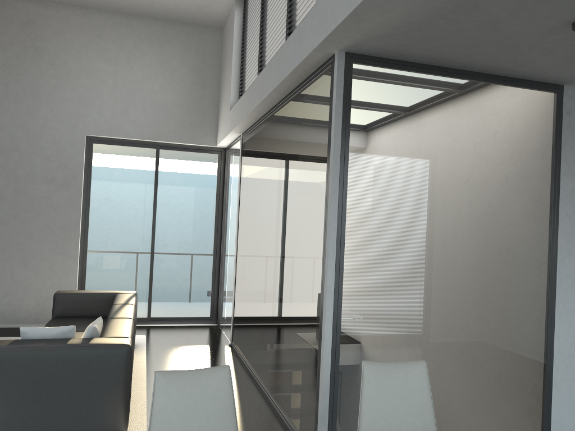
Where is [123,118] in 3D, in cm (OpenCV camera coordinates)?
(-236, -139, 717)

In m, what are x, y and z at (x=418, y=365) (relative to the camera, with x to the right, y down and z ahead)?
(0.60, 0.69, 2.30)

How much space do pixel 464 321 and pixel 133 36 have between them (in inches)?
240

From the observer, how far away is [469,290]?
3468 mm

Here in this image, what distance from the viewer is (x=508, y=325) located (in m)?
3.56

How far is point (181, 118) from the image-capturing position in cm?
739

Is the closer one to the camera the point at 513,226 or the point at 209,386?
the point at 209,386

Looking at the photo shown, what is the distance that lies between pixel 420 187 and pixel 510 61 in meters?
0.99

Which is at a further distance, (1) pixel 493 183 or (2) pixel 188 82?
(2) pixel 188 82

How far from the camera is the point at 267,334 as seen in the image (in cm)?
459

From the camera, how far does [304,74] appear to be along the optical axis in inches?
148

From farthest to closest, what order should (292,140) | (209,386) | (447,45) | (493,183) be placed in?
(292,140) > (493,183) > (447,45) > (209,386)

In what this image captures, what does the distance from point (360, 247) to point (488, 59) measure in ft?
4.84

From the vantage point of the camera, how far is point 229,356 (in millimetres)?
5825

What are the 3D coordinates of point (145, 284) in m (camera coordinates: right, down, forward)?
(-2.10, 1.01, 7.33)

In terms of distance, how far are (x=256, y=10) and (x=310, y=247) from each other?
11.0ft

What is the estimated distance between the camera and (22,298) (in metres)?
6.79

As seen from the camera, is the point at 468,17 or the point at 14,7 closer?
the point at 468,17

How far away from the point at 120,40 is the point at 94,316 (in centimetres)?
395

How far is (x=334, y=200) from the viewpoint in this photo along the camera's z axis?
319cm

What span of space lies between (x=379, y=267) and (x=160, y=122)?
5031mm

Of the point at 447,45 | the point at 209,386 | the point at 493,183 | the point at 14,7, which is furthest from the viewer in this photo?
the point at 14,7

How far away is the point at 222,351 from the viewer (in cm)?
601
